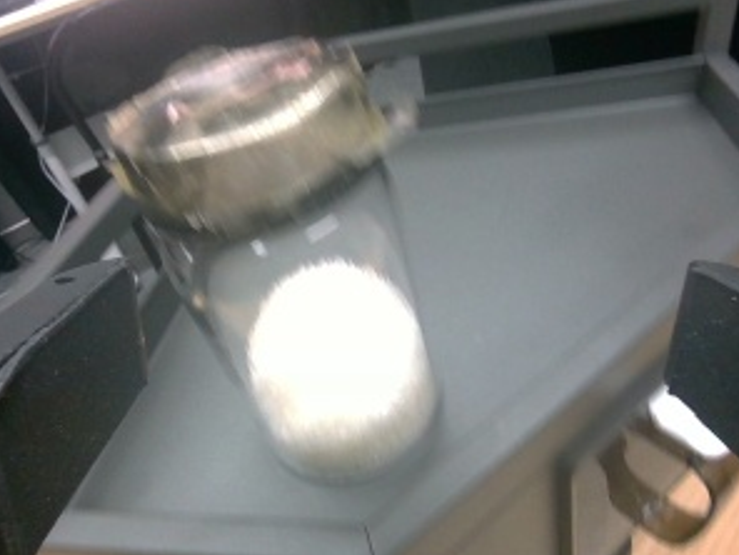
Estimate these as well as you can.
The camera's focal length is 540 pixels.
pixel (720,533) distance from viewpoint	8.4 in
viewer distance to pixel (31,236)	96.5 in
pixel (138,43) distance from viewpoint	67.0 in
